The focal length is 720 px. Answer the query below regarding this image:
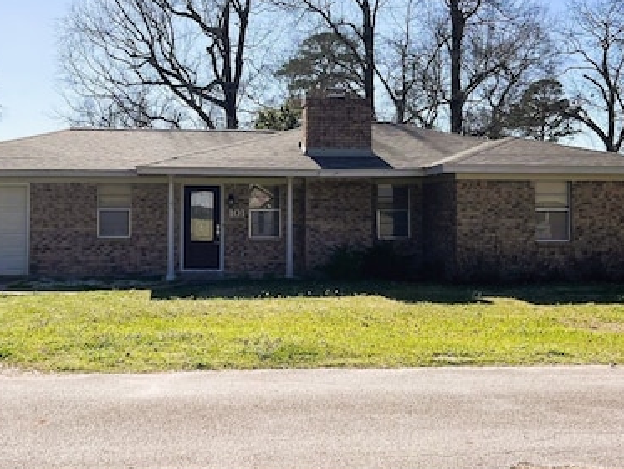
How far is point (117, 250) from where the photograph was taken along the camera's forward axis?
16089mm

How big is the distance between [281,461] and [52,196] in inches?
494

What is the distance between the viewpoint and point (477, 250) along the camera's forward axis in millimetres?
15172

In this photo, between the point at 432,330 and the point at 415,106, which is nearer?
the point at 432,330

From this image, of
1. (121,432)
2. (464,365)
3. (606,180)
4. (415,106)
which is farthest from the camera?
(415,106)

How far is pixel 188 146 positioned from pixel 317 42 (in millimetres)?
17668

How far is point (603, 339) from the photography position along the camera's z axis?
9.39m

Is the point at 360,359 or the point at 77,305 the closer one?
the point at 360,359

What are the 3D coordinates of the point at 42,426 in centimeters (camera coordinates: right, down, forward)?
(-203, 144, 538)

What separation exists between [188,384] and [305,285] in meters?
8.21

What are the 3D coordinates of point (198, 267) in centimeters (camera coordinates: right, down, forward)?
(-259, 74, 1634)

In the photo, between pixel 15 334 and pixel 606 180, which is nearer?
pixel 15 334

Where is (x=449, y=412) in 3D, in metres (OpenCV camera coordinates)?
(1.08, 1.41, 5.99)

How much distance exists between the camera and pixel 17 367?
723 cm

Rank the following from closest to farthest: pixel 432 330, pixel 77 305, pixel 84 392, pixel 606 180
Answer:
pixel 84 392 → pixel 432 330 → pixel 77 305 → pixel 606 180

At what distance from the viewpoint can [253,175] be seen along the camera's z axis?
15152 millimetres

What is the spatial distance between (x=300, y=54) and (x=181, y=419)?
3112 cm

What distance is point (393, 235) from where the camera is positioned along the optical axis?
54.6 ft

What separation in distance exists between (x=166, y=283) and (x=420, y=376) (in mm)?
8682

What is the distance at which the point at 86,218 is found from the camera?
52.4ft

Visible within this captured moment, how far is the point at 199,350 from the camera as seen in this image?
26.4 ft

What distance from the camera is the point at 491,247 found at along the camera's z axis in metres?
15.2

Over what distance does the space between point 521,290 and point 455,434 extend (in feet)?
30.6
